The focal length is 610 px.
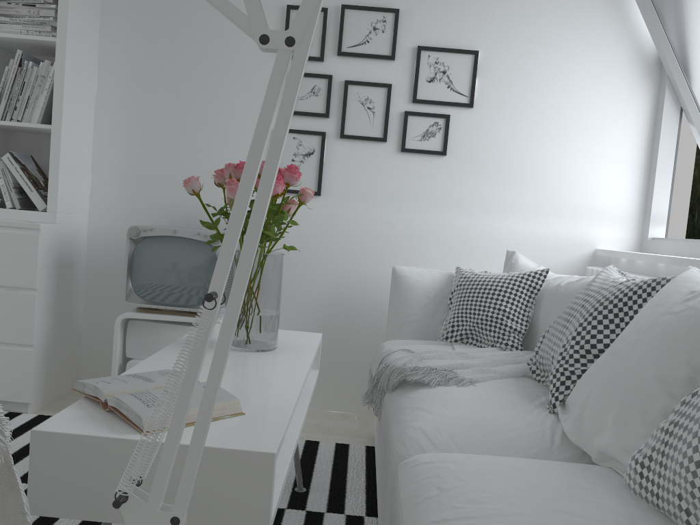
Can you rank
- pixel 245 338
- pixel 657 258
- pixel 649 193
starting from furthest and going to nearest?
pixel 649 193, pixel 657 258, pixel 245 338

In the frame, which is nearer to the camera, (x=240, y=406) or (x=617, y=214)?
(x=240, y=406)

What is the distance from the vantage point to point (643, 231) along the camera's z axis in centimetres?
290

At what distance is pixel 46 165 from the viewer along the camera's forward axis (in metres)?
2.97

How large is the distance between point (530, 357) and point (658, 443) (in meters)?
1.04

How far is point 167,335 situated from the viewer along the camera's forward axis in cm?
262

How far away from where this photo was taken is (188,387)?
415 millimetres

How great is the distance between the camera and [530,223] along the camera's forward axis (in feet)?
9.61

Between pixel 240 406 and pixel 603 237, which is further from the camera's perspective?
pixel 603 237

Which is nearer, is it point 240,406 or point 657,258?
point 240,406

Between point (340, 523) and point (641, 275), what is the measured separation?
1.47 m

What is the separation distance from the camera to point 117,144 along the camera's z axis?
295cm

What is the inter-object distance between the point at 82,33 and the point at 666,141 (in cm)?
274

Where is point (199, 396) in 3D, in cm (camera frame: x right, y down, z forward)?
(-32, 28, 128)

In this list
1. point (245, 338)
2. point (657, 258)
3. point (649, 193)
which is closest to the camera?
point (245, 338)

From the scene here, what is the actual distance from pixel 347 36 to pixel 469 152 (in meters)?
0.80

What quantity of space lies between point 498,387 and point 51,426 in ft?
4.22

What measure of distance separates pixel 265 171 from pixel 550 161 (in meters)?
2.73

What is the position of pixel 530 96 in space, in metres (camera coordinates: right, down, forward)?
(0.86, -0.79, 2.89)

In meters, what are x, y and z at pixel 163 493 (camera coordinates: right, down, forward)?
(-0.13, 0.16, 0.42)

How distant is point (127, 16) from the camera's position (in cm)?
291

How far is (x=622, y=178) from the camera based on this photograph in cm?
290

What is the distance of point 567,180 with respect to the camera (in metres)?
2.91
